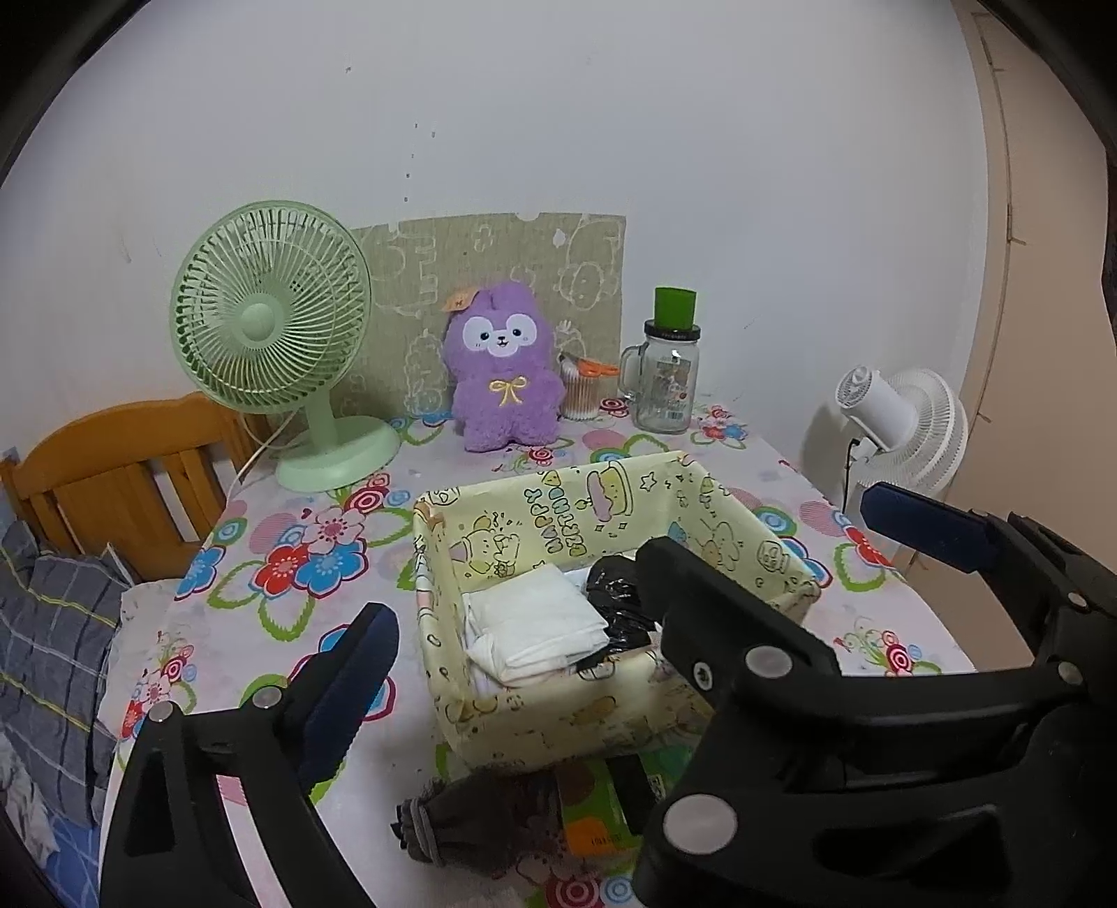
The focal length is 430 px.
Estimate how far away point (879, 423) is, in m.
0.60
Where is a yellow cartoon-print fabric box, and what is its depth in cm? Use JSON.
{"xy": [482, 534], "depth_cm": 28.5}
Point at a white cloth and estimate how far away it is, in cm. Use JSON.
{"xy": [533, 622], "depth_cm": 24.2}
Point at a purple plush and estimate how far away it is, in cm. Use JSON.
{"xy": [498, 351], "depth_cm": 49.0}
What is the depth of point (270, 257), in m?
0.27
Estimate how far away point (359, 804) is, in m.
0.18
